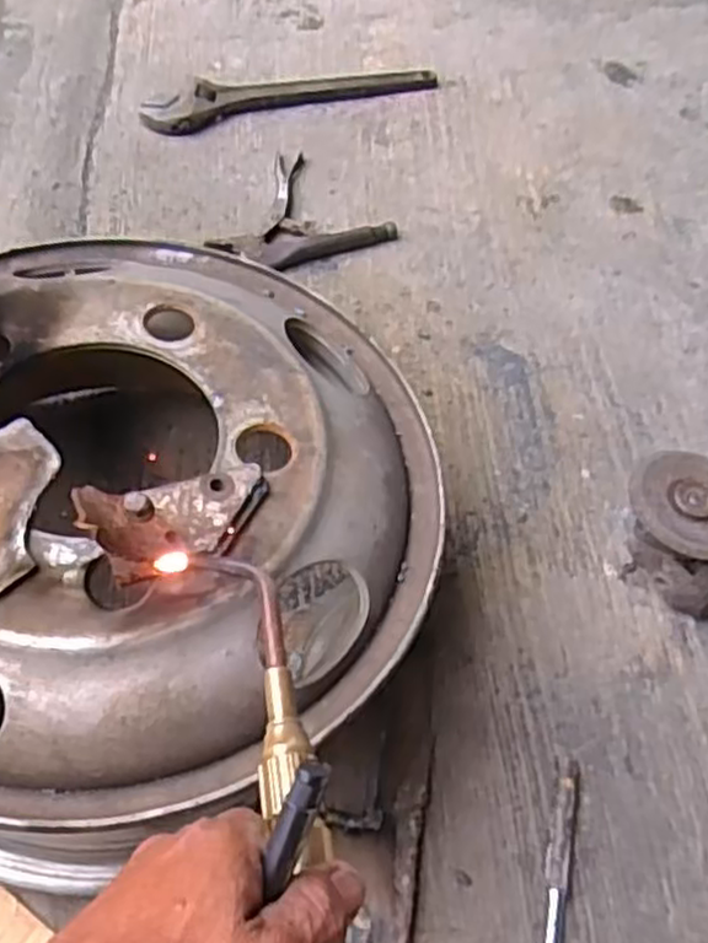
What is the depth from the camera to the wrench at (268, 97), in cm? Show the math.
Edges: (143, 125), (433, 70)
Physical size parallel to the image plane ≈ 37.0 cm
Size in the image = √((433 - 143)² + (125 - 70)²) = 295 px
Focal length ≈ 860 px
Depth = focal length × physical size / size in the image = 860 × 37.0 / 295 = 107.9 cm
